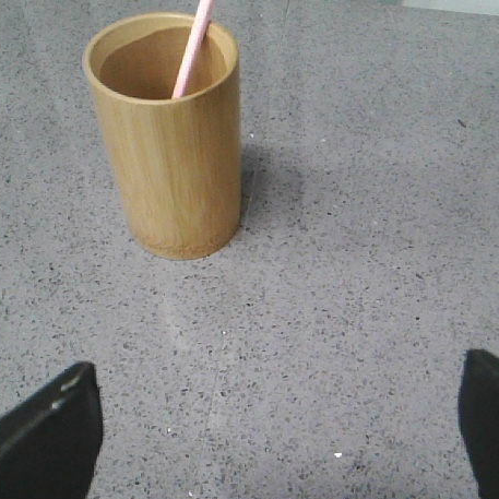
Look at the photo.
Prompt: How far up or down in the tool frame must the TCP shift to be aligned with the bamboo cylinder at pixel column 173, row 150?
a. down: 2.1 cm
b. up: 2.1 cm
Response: b. up: 2.1 cm

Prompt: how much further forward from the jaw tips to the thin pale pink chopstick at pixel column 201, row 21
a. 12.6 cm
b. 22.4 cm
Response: b. 22.4 cm

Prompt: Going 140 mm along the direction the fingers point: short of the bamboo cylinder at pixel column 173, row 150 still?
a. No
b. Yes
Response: b. Yes

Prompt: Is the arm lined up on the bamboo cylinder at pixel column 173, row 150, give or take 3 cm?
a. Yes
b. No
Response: b. No

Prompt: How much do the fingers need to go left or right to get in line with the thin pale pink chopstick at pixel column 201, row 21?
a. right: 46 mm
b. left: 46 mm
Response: b. left: 46 mm

